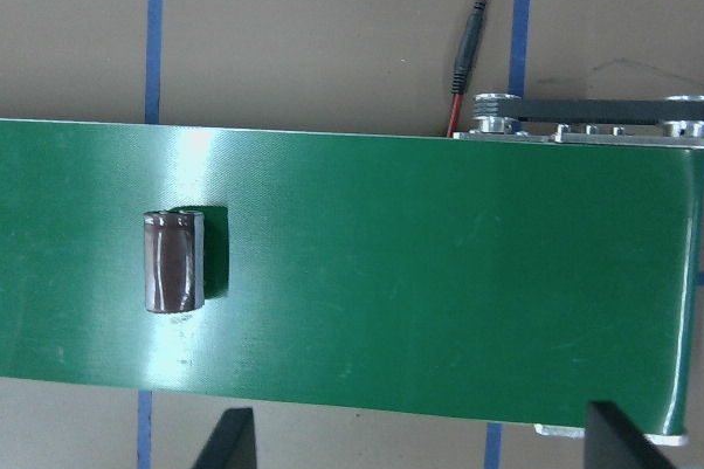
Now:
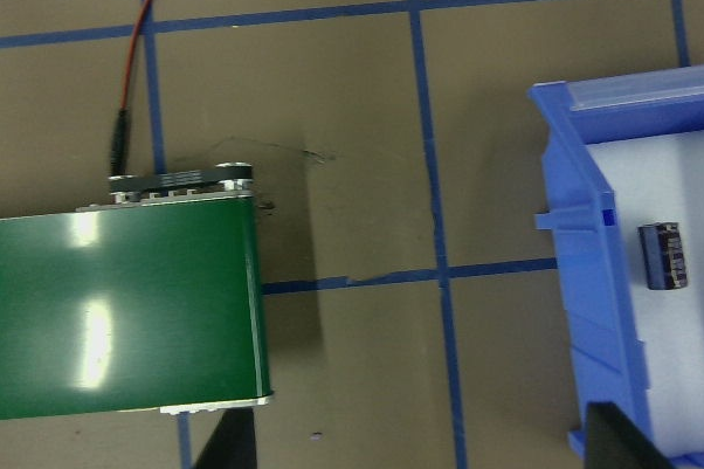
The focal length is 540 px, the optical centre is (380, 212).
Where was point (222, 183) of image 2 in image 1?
[669, 124]
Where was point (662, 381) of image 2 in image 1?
out of view
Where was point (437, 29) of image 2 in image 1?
out of view
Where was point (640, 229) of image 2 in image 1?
out of view
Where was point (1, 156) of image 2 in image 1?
[304, 45]
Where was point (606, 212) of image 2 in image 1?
out of view
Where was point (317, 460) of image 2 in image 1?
out of view
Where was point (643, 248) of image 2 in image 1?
out of view
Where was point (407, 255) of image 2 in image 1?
out of view
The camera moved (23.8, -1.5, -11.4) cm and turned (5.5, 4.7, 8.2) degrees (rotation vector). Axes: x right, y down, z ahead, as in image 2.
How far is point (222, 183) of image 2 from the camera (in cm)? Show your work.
Match in image 1: (669, 124)
Lens distortion: small
Corrected for the turn = (669, 124) rotated by (-5.5, -4.7, -8.2) degrees = (600, 144)
Disparity in x = 600 − 222 = 378 px
Pixels from centre = 600 − 380 = 220 px
Depth = (focal length × move right − pixels from centre × move ahead) ÷ disparity = (540 × 23.8 − 220 × (-11.4)) ÷ 378 = (12852 − (-2508)) ÷ 378 = 15360 ÷ 378 = 40.6 cm
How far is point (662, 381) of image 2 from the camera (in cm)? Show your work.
Match in image 1: out of view, so can't triangulate
Depth by eye ≈ 45.6 cm
